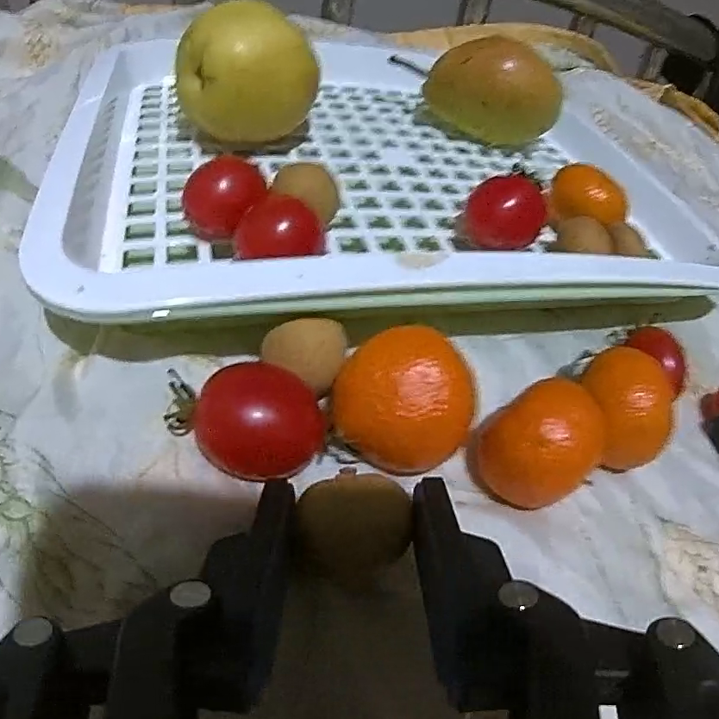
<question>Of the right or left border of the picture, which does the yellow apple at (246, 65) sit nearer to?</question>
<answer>Left.</answer>
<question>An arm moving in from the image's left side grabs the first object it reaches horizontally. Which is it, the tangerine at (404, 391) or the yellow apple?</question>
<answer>The yellow apple.</answer>
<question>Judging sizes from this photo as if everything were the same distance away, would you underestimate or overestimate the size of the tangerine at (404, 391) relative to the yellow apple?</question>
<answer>Overestimate.</answer>
